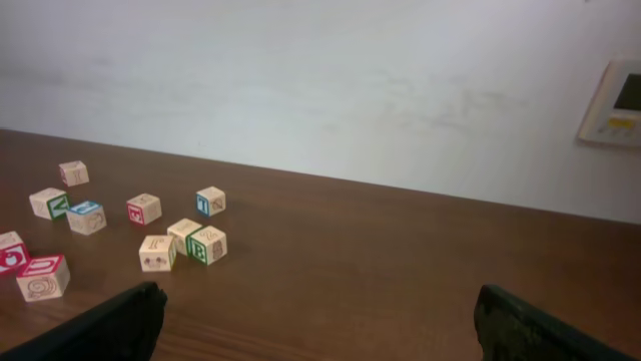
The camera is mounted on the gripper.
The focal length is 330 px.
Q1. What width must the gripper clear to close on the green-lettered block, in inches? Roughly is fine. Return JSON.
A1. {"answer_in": 2}

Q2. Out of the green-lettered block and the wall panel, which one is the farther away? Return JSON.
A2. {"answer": "wall panel"}

